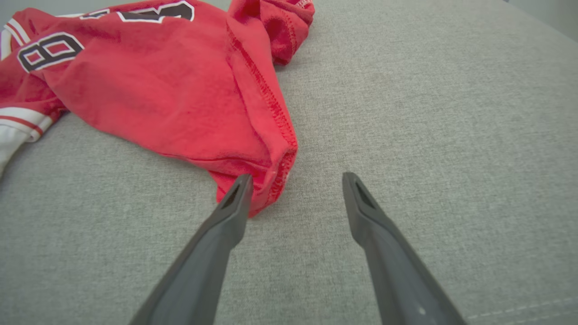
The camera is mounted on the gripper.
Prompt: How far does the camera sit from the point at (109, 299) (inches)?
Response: ~4.6 in

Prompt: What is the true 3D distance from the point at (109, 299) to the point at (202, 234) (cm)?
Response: ~9.6 cm

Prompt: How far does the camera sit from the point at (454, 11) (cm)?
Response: ~23.6 cm

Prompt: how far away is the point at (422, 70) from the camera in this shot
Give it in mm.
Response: ~177 mm

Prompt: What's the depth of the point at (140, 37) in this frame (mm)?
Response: ~174 mm

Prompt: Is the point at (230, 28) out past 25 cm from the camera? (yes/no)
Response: no

